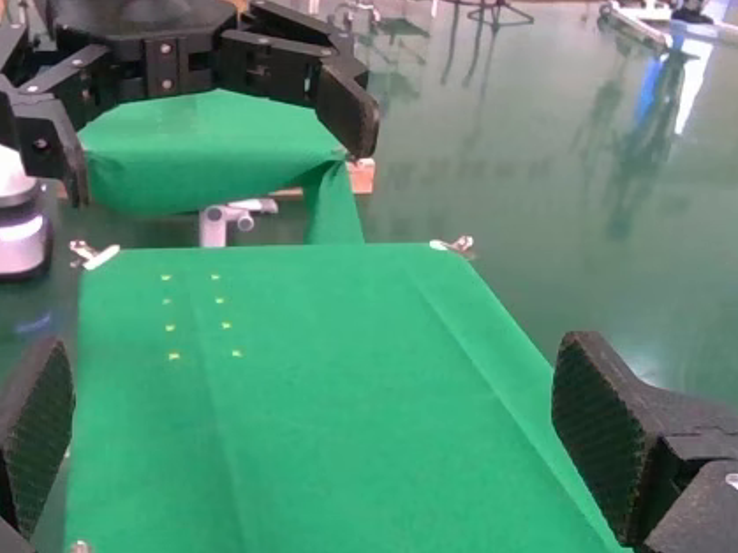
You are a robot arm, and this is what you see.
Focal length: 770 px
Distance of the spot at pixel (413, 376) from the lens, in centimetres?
Its depth is about 90.9 cm.
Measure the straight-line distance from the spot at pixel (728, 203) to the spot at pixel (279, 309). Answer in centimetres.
Around 232.4 cm.
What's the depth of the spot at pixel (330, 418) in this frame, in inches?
Somewhere near 32.5 in.
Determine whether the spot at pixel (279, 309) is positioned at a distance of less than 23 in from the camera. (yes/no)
No
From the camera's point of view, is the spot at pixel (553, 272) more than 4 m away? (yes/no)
No
